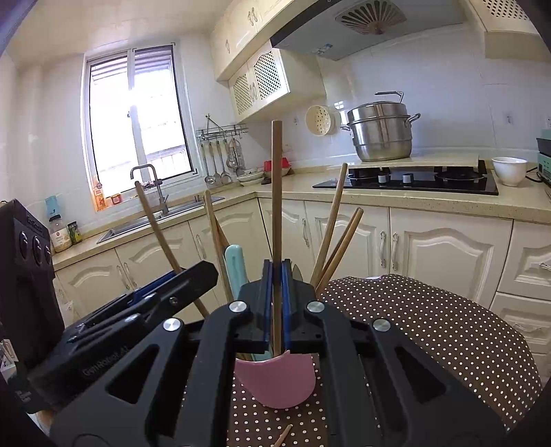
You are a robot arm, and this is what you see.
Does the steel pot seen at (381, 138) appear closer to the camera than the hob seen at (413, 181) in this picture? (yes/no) no
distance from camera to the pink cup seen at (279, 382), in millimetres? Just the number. 143
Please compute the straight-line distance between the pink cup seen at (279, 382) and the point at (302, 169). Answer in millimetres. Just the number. 1650
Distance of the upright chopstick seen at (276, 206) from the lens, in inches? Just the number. 5.2
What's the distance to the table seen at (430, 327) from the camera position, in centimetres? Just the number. 20.4
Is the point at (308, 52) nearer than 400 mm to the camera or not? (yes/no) no
